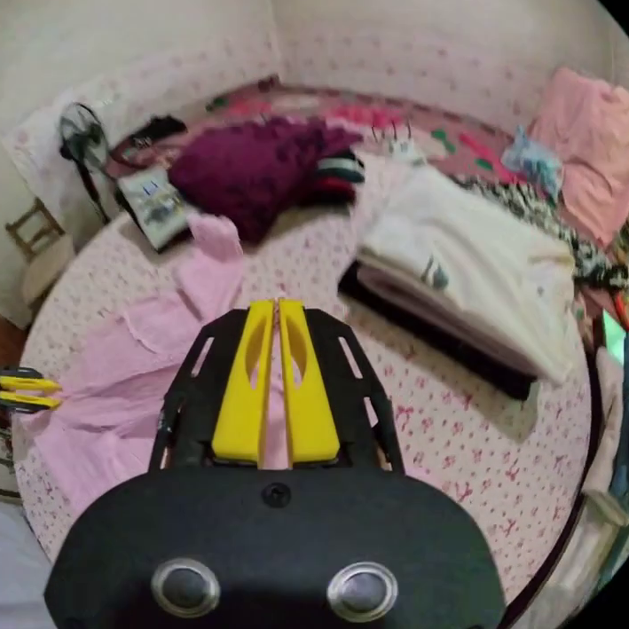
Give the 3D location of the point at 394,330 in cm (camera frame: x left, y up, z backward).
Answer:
(-14.0, -2.8, -42.7)

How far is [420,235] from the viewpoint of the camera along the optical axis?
35.2 cm

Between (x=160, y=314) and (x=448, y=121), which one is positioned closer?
(x=160, y=314)

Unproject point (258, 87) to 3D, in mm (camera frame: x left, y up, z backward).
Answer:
(483, 2379, -1896)

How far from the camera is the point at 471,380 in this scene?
14.85 inches

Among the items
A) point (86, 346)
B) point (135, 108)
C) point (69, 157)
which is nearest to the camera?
point (86, 346)

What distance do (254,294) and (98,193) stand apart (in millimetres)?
1627

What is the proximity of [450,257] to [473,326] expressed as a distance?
0.335 ft

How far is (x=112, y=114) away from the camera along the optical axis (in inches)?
40.70

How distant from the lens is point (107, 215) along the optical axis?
4.386 ft

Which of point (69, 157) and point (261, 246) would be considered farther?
point (69, 157)

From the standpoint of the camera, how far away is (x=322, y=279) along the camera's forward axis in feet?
1.596

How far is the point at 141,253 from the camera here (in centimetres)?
53.9

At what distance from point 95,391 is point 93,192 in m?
1.555

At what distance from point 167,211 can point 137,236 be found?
191 mm

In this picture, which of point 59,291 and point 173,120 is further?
point 173,120

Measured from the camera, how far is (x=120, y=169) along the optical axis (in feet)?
4.044

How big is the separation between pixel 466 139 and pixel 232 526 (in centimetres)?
196.7

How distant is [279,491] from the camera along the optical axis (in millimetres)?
48

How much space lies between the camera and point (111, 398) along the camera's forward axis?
0.338 metres

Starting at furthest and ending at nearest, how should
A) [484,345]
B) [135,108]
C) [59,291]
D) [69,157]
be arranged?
[135,108] → [69,157] → [59,291] → [484,345]

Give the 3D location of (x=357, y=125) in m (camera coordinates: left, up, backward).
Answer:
(-0.303, 1.116, -1.232)

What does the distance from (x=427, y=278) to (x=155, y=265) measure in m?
0.575
